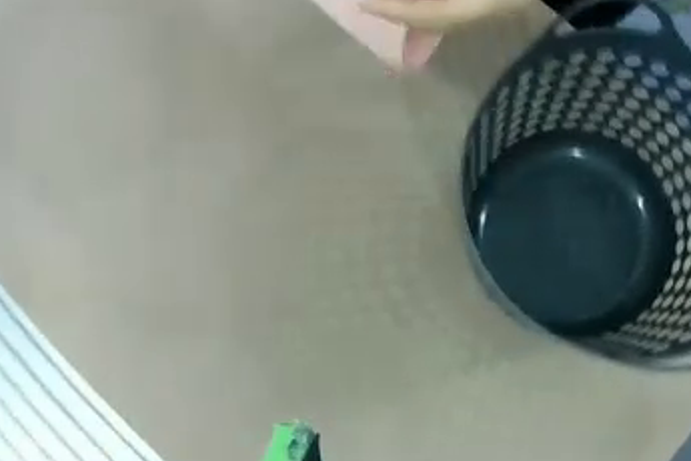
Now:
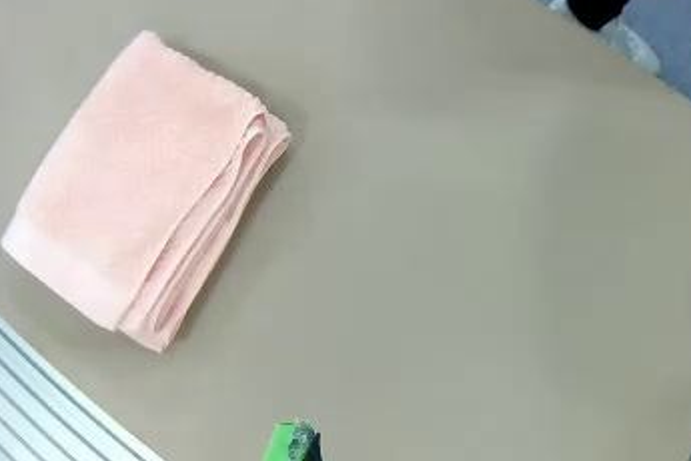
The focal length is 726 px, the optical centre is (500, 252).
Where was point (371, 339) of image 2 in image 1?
[353, 329]
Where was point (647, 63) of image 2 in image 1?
hidden
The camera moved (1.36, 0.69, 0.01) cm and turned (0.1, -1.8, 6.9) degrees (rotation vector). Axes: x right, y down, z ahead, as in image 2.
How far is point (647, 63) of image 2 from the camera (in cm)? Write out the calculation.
Same point in image 1: hidden, so can't triangulate
Estimated depth ≈ 174.9 cm
